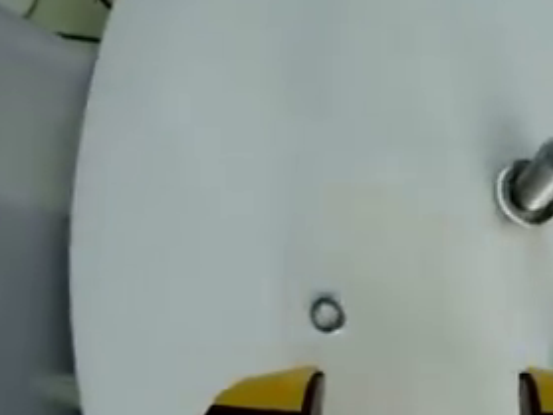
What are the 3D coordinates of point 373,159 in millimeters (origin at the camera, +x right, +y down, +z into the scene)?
(54, -27, 231)

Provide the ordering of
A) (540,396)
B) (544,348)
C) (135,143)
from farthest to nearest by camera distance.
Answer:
(135,143) → (544,348) → (540,396)

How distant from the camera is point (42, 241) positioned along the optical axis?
28.5 cm

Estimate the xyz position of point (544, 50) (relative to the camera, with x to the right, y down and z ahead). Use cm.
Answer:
(16.7, -10.3, 21.7)

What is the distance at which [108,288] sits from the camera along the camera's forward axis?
26.2 cm

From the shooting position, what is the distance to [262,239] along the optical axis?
238 mm

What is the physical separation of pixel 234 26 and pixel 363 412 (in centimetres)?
26.5

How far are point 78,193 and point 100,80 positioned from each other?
0.312 feet

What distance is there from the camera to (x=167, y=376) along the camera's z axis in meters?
0.234

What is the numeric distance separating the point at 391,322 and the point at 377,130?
0.357 feet

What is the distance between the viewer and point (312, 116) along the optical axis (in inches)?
9.84

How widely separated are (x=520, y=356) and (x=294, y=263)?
0.426ft

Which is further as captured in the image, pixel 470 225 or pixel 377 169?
pixel 377 169

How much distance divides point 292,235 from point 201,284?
0.203 feet

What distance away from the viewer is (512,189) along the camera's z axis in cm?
18.5

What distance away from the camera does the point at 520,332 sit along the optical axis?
0.181m

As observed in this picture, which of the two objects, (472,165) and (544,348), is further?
(472,165)

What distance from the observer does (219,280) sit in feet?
0.784

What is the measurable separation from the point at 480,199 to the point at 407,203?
0.040 metres

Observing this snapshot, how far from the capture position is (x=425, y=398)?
0.618 feet

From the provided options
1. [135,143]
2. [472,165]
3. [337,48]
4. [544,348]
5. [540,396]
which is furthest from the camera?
[135,143]

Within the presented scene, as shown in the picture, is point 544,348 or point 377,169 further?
point 377,169

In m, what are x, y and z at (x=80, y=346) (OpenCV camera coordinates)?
(-0.142, 0.093, 0.259)
